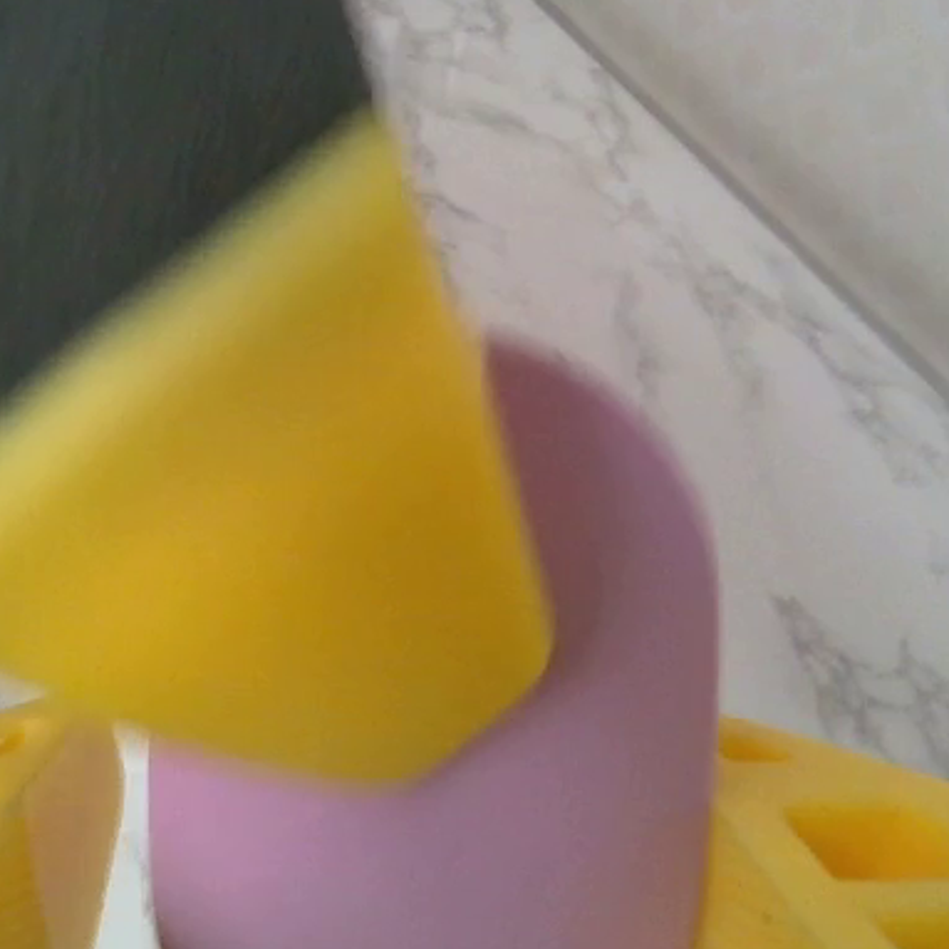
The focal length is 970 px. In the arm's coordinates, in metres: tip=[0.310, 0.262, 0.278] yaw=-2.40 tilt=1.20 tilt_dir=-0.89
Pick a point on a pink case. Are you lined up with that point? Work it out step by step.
Pink case: at (556, 843)
Going straight down, the gripper lands at: (376, 729)
Gap right in the image ≈ 0.007 m
Gap up in the image ≈ -0.017 m
Image right, in the arm's axes = (cos(yaw), sin(yaw)) = (cos(-2.40), sin(-2.40)) = (-0.737, -0.675)
Image up, in the arm's axes = (-sin(yaw), cos(yaw)) = (0.675, -0.737)
Move = gap right × image right + gap up × image up = 0.007 × (-0.737, -0.675) + (-0.017) × (0.675, -0.737) = (-0.017, 0.008) m
Target = tip + move = (0.310, 0.262) + (-0.017, 0.008) = (0.293, 0.270) m
Length of the move = √((-0.017)² + 0.008²) = 0.019 m
Lined up (within 0.02 m)? 0.019 < 0.02, so yes
